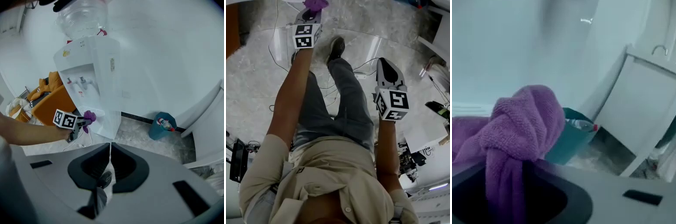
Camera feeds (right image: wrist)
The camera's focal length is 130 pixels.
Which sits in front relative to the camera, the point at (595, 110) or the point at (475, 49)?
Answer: The point at (475, 49) is closer.
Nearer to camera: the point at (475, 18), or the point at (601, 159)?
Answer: It looks like the point at (475, 18) is nearer.
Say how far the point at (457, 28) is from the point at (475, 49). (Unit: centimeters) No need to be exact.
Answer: They're about 10cm apart.
